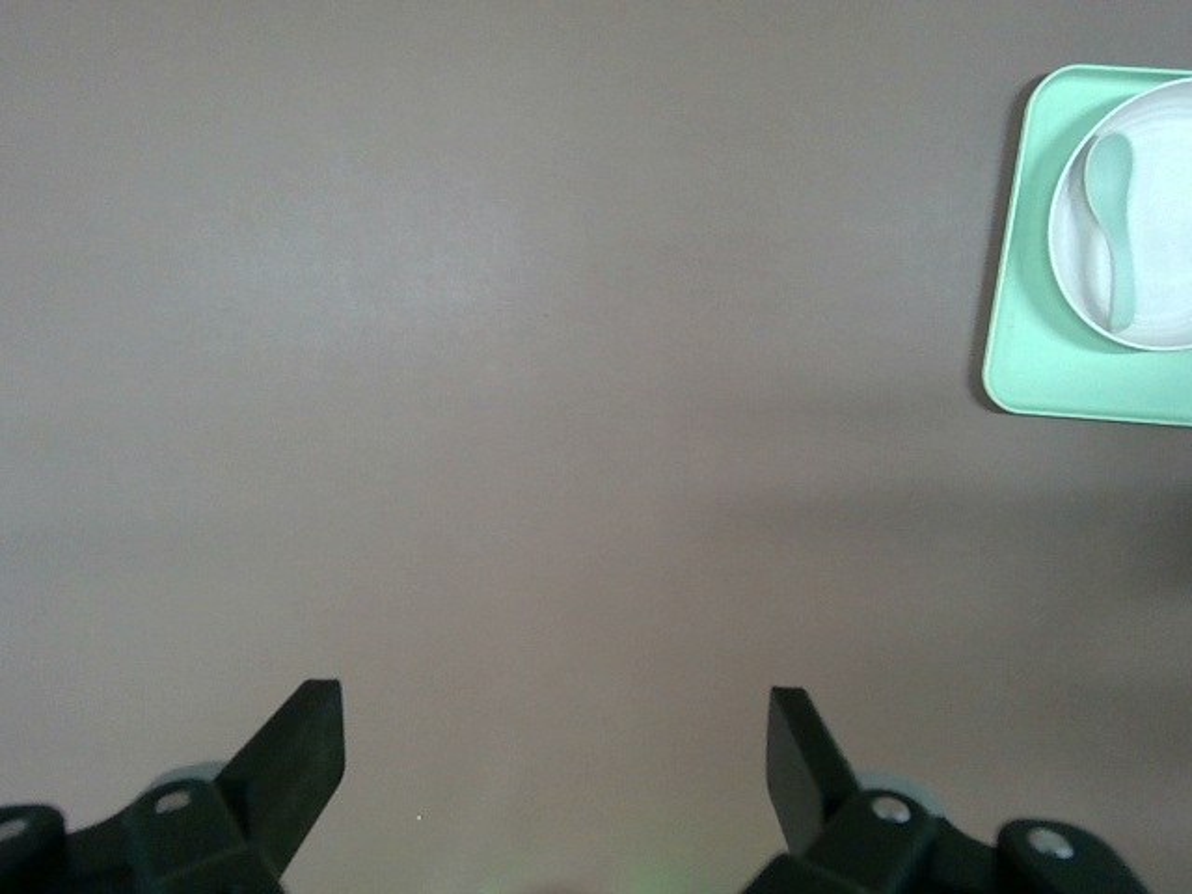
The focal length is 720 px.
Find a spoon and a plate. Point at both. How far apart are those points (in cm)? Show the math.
Spoon: pixel (1110, 157), depth ≈ 56.1 cm
Plate: pixel (1157, 120), depth ≈ 55.2 cm
Gap across the image ≈ 3.8 cm
Depth gap = 56.1 − 55.2 = 0.9 cm
Straight-line distance = √(gap across the image² + depth gap²) = √(3.8² + 0.9²) = 3.9 cm
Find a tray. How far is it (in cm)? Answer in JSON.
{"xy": [1049, 367], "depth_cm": 59.0}
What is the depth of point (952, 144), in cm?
56.7
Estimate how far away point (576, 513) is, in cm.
62.3
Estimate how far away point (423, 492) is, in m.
0.624
